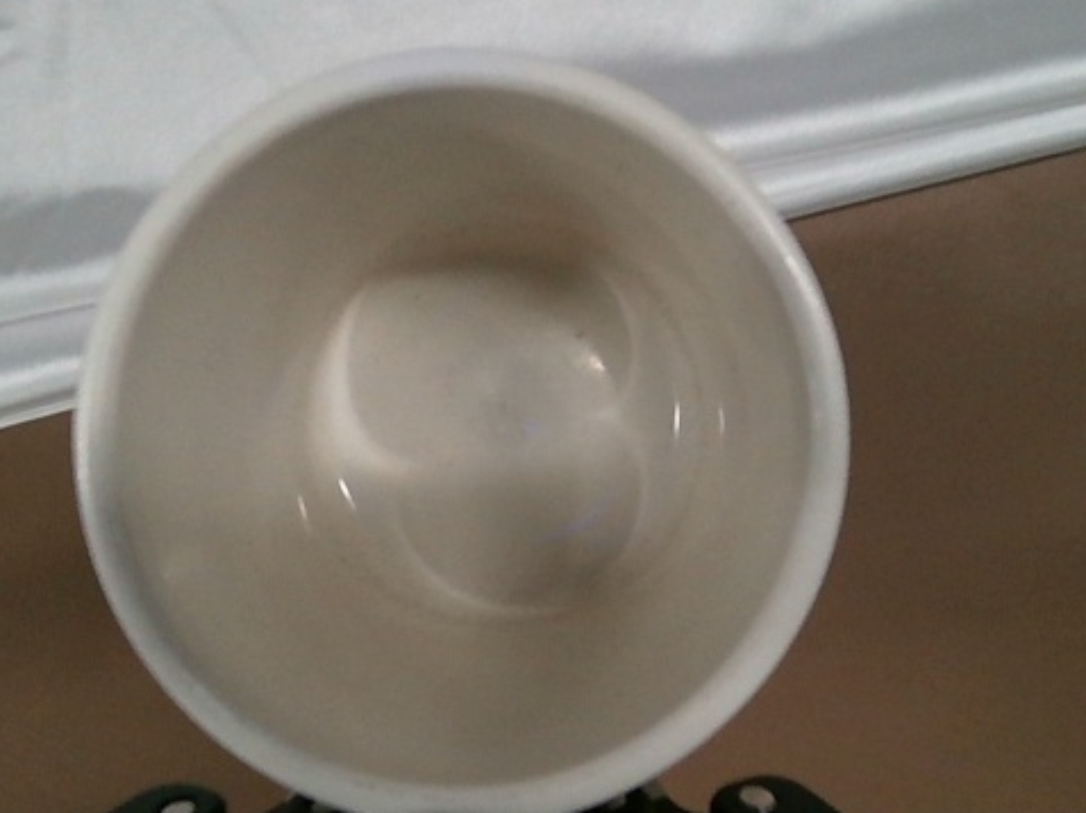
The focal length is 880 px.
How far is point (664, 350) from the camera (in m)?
0.161
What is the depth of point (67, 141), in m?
0.283
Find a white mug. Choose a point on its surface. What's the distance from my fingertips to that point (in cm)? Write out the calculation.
Where the fingertips would meet: pixel (490, 725), depth ~ 16.4 cm
White mug: pixel (460, 434), depth ~ 17.1 cm
Ahead = object depth - fingertip depth = 17.1 - 16.4 = 0.7 cm
Right of the fingertips ~ -0.6 cm
Down from the fingertips ~ -5.4 cm
Distance = sqrt(ahead**2 + right**2 + down**2) = sqrt(0.7**2 + (-0.6)**2 + (-5.4)**2) = 5.5 cm
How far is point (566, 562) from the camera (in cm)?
17.0
